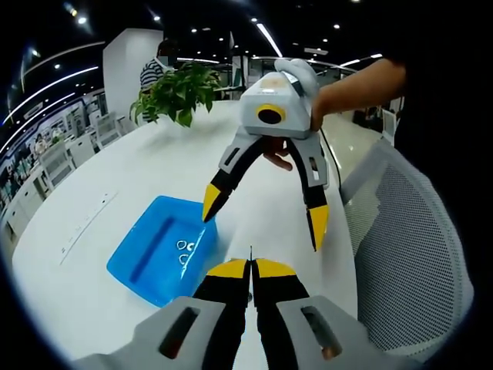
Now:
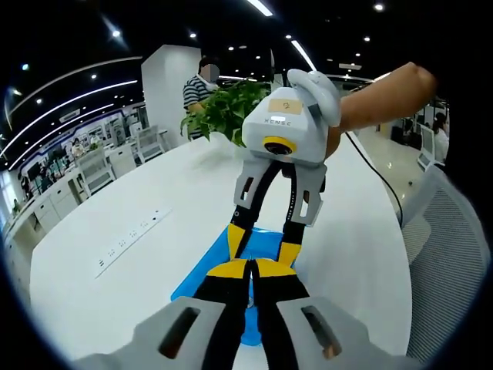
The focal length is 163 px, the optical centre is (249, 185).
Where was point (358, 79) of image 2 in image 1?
[323, 63]
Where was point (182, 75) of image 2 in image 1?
[142, 59]
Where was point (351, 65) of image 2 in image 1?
[317, 50]
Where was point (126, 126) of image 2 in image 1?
[86, 114]
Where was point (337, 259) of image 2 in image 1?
[264, 229]
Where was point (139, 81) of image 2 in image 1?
[100, 67]
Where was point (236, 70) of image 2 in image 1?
[198, 52]
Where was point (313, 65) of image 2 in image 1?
[278, 49]
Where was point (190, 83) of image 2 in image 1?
[149, 67]
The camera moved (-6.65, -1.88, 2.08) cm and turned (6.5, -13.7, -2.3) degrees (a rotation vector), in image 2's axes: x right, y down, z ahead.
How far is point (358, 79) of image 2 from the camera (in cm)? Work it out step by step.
Same point in image 1: (323, 63)
Lens distortion: too large to triangulate
Depth by eye ≈ 389.7 cm
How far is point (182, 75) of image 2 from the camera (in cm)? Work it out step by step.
Same point in image 1: (142, 59)
Lens distortion: too large to triangulate
Depth by eye ≈ 253.9 cm
